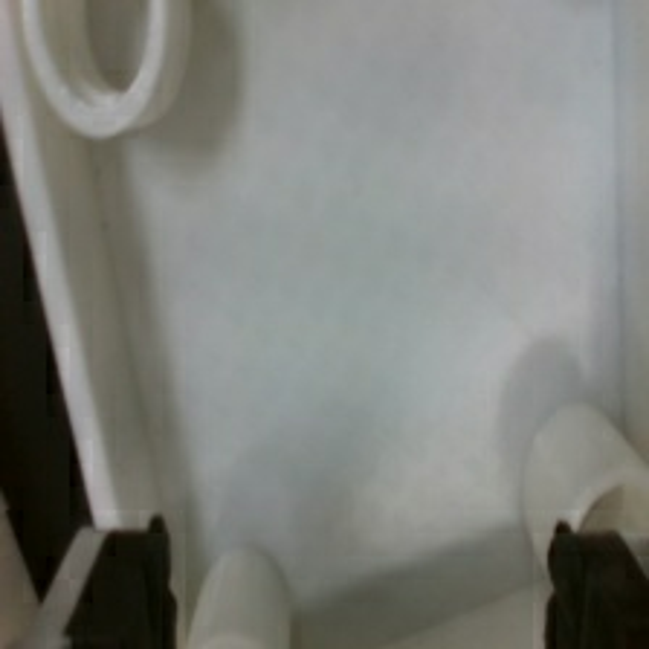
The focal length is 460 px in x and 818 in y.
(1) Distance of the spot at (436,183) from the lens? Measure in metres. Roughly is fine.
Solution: approx. 0.14 m
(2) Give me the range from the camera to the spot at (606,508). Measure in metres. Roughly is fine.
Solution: approx. 0.15 m
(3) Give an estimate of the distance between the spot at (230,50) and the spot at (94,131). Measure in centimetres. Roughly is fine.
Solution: approx. 4 cm
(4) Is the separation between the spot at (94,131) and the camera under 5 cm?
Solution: nope
